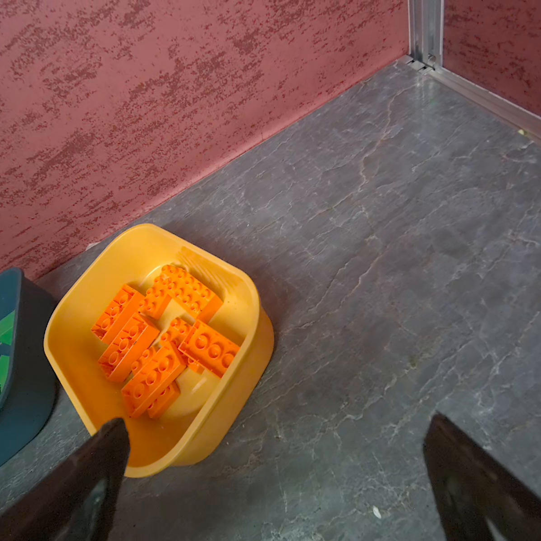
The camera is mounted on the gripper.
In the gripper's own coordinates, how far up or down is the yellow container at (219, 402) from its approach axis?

Down: 9.5 cm.

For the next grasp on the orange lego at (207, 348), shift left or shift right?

Left.

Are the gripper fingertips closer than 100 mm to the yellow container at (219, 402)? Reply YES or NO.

NO.

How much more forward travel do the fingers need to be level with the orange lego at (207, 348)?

16.2 cm.

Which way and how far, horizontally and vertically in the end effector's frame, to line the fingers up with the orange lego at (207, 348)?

Left: 5.9 cm, then down: 11.0 cm.

